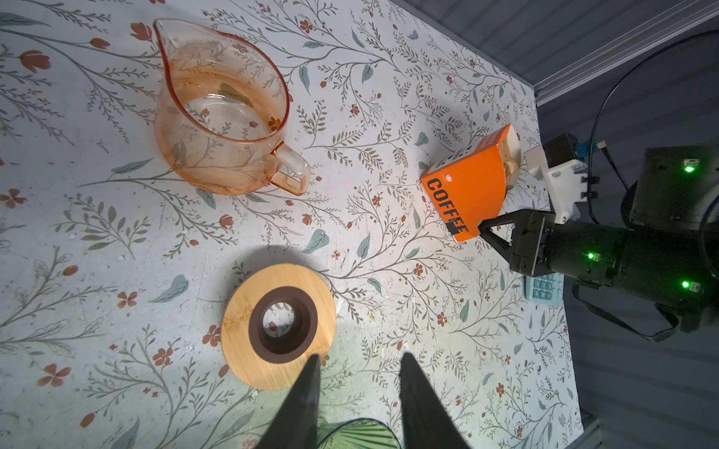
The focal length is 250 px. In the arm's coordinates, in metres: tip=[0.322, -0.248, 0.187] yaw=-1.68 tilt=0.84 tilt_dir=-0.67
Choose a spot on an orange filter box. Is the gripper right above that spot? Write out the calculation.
Orange filter box: pixel (465, 183)
Spot straight below the gripper: (264, 319)
Offset right in the picture ≈ 0.223 m
Offset up in the picture ≈ 0.148 m
Picture right, in the arm's axes = (cos(yaw), sin(yaw)) = (cos(-1.68), sin(-1.68)) = (-0.109, -0.994)
Picture up, in the arm's axes = (-sin(yaw), cos(yaw)) = (0.994, -0.109)
Move = offset right * picture right + offset up * picture up = 0.223 * (-0.109, -0.994) + 0.148 * (0.994, -0.109) = (0.123, -0.238) m
Goal = tip + move = (0.322, -0.248) + (0.123, -0.238) = (0.445, -0.486) m
Distance to move = sqrt(0.123^2 + (-0.238)^2) = 0.268 m
Lined up (within 0.02 m)? 0.268 >= 0.02, so no
